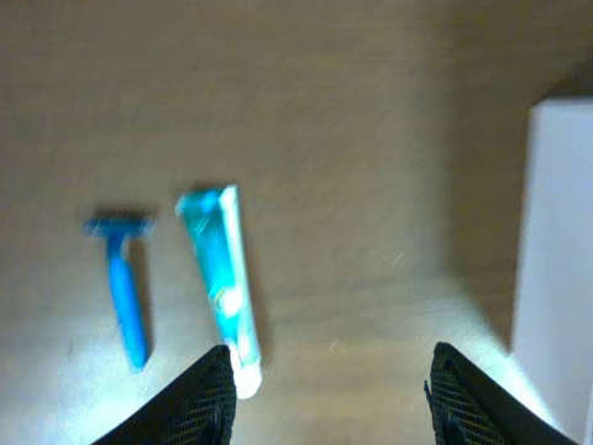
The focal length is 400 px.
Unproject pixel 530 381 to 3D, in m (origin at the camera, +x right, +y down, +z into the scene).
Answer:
(0.159, 0.108, 0.255)

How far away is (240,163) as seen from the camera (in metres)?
0.259

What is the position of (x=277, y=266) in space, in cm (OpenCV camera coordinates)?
(-1.2, 3.0, 27.9)

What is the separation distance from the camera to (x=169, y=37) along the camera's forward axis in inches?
9.43

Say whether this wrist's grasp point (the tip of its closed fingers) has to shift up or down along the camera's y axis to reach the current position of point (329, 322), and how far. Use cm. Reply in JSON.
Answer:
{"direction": "down", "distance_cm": 3.8}

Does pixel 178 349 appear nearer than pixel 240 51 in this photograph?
No

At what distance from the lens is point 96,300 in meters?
0.297

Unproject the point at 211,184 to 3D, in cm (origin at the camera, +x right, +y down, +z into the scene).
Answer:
(-5.4, -2.4, 26.5)

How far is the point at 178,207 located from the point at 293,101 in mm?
101

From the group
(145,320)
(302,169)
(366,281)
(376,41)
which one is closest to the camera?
(376,41)

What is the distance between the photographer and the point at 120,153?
263mm

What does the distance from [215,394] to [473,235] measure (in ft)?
0.746

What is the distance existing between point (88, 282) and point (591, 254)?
30.9 cm

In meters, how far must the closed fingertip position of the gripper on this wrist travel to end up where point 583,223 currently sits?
0.166

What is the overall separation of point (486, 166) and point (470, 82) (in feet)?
0.176

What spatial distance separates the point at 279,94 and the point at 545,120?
15.7 centimetres

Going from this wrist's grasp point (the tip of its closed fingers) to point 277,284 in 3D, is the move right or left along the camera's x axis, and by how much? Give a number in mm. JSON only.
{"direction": "left", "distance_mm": 21}

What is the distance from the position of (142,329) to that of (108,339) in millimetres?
29

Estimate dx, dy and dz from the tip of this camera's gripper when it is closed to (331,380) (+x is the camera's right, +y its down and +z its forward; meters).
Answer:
(0.019, 0.087, 0.211)

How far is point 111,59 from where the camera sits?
24.6 centimetres

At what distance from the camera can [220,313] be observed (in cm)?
27.1

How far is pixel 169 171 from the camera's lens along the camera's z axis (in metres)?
0.264

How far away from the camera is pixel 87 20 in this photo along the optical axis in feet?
0.788

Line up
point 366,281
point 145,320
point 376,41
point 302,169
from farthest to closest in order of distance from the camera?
point 145,320 > point 366,281 > point 302,169 > point 376,41

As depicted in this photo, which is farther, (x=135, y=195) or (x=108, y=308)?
(x=108, y=308)

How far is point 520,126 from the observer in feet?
0.780

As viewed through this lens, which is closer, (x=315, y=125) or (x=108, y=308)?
(x=315, y=125)
